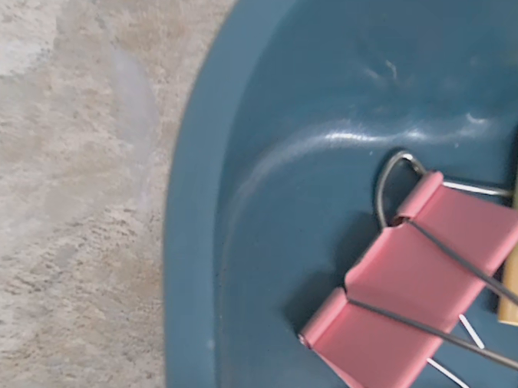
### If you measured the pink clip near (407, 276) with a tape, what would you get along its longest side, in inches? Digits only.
2.0

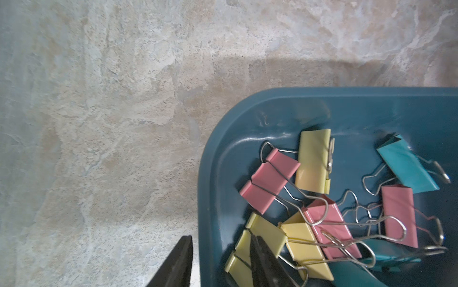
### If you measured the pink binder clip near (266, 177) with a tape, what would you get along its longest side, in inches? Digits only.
1.9

